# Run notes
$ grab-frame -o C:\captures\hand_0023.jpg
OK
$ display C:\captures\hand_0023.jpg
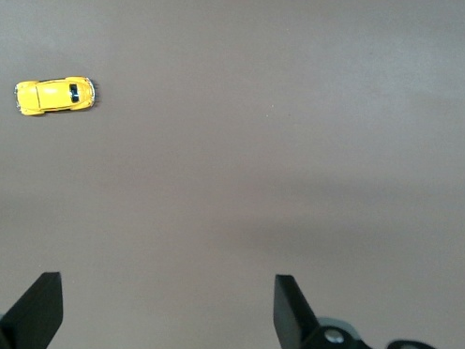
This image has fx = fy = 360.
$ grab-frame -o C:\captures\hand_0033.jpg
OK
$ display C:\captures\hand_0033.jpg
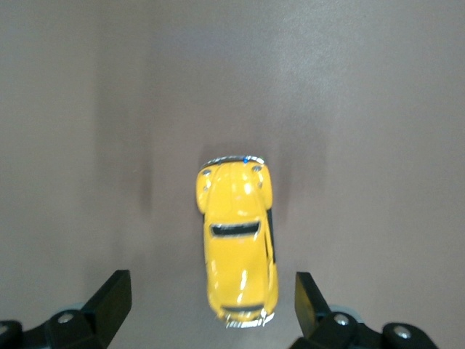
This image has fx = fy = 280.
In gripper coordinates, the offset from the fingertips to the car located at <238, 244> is 1.3 centimetres right, 2.3 centimetres up and 0.7 centimetres back.
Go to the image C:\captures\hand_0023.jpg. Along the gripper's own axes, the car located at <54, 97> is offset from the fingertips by 17.5 centimetres left, 9.4 centimetres up and 33.8 centimetres forward.
